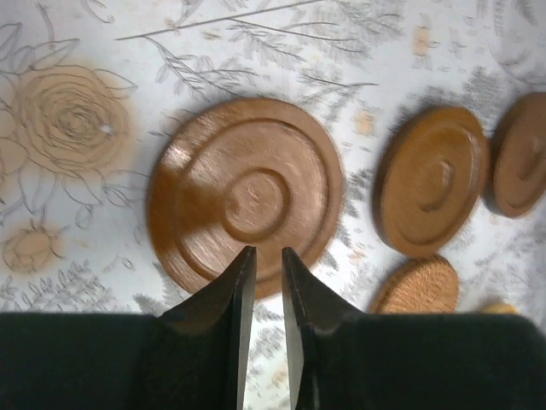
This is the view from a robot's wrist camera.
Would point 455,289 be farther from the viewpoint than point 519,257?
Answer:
nope
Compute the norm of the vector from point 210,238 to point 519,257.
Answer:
Best guess: 35.1cm.
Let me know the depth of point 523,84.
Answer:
26.3cm.
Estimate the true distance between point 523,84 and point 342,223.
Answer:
It's about 19.7cm.
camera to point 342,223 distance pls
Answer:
About 21.5cm.
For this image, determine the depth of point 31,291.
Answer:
14.1cm or so.
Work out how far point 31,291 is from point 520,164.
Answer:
Straight line: 35.1cm.
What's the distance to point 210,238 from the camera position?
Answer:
Estimated at 16.4cm.
